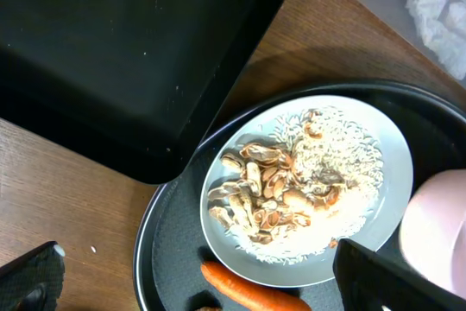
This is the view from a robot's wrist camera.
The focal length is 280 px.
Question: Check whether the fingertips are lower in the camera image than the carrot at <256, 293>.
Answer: No.

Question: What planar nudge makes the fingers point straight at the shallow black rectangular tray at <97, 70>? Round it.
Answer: Lining the jaws up with the shallow black rectangular tray at <97, 70> requires a translation of 8 cm to the left and 4 cm up.

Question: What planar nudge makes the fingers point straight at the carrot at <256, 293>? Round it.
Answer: Lining the jaws up with the carrot at <256, 293> requires a translation of 5 cm to the right and 17 cm down.

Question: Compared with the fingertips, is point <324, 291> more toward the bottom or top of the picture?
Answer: Point <324, 291> is nearer the bottom of the picture than the fingertips.

